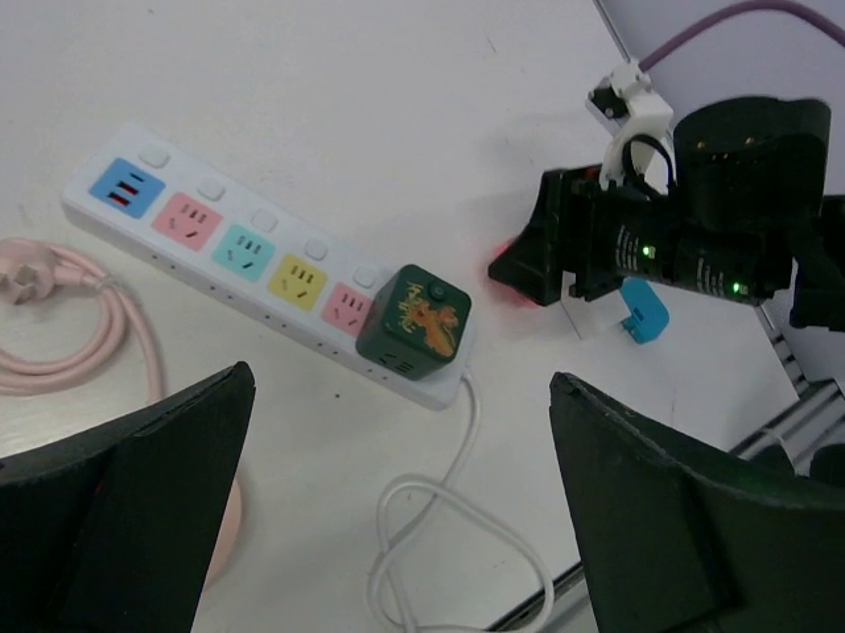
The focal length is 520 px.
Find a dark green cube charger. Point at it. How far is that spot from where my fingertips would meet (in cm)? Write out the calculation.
Where the fingertips would meet: pixel (399, 381), depth ~ 14.9 cm
Dark green cube charger: pixel (412, 332), depth ~ 32.9 cm
Forward = object depth - fingertip depth = 32.9 - 14.9 = 18.0 cm
Right of the fingertips ~ 0.1 cm
Down from the fingertips ~ -0.9 cm
Distance = sqrt(forward**2 + right**2 + down**2) = sqrt(18.0**2 + 0.1**2 + (-0.9)**2) = 18.0 cm
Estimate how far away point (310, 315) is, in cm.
36.6
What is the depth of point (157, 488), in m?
0.098
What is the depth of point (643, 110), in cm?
33.8
